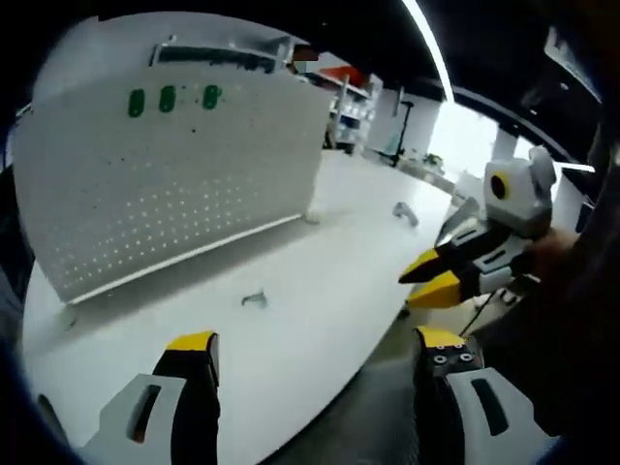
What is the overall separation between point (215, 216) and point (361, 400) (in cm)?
42.6

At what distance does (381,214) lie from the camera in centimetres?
76.2

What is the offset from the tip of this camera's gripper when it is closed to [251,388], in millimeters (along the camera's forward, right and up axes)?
(84, -78, -150)

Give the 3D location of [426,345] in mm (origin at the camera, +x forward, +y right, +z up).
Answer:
(72, 51, -48)

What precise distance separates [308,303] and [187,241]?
0.897ft

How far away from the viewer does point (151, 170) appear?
24.6 cm

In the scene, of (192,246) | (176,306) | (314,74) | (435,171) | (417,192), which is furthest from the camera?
(435,171)

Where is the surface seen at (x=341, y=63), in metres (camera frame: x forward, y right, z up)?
(3.084, 0.587, 3.545)

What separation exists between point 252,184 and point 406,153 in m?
3.60

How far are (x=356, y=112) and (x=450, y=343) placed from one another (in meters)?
4.59

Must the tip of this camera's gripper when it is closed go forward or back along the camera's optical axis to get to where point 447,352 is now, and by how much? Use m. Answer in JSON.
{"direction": "back", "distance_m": 0.061}

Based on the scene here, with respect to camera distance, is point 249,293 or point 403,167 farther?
point 403,167

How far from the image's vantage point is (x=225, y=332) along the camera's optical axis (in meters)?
0.27

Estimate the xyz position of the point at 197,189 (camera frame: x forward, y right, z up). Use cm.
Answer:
(33.3, -21.5, 8.8)

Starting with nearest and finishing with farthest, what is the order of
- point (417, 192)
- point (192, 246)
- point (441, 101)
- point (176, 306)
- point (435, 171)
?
point (176, 306) → point (192, 246) → point (417, 192) → point (435, 171) → point (441, 101)

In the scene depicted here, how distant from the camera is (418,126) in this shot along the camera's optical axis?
433.7 centimetres

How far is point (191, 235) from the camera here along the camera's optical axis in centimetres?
37.1

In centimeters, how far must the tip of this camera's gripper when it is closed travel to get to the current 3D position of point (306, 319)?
22.1

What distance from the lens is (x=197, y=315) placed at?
28.1 cm

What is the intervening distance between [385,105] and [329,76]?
1874mm

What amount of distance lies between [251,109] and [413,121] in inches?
221.70

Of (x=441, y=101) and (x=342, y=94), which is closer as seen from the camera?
(x=342, y=94)

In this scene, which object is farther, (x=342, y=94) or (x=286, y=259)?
(x=342, y=94)

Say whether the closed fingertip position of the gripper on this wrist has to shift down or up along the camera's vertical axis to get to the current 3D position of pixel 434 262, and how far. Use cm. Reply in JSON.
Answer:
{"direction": "up", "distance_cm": 2.5}

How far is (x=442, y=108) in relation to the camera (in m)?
3.77

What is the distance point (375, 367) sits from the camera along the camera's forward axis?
0.27 metres

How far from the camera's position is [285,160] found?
0.46m
